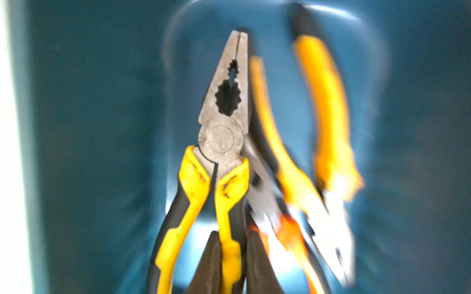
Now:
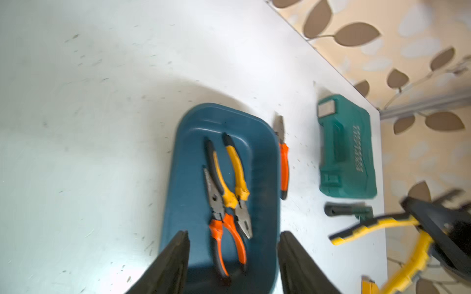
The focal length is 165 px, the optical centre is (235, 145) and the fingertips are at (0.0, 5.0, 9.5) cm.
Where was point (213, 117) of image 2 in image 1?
out of view
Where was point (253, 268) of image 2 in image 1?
out of view
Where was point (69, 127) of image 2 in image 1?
out of view
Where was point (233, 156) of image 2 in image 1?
[316, 70]
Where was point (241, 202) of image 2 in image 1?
[329, 199]
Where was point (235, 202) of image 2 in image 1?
[309, 197]
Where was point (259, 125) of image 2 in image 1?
out of view
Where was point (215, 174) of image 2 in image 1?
[253, 119]
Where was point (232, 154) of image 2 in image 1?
[315, 64]
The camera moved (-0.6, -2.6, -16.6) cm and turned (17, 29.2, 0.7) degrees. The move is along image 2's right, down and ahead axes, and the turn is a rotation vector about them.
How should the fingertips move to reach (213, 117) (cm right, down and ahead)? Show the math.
In image 1: out of view, so can't triangulate
Depth by eye: about 23.9 cm
Right of the camera: about -3.1 cm
Down from the camera: about -3.9 cm
Offset = (right, down, depth) - fingertips = (-3.1, -3.9, 23.9) - (0.0, 5.0, 9.5) = (-3.1, -8.9, 14.4) cm
If I closed now, would that point be between the fingertips? no
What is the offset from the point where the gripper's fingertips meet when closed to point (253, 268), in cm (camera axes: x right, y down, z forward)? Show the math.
In image 1: out of view, so can't triangulate
Depth by eye: about 25.6 cm
Right of the camera: about 2.9 cm
Down from the camera: about 18.0 cm
Offset = (right, down, depth) - fingertips = (2.9, 18.0, 25.6) - (0.0, 5.0, 9.5) = (2.9, 13.0, 16.1) cm
If I closed now, would that point be between the fingertips? no
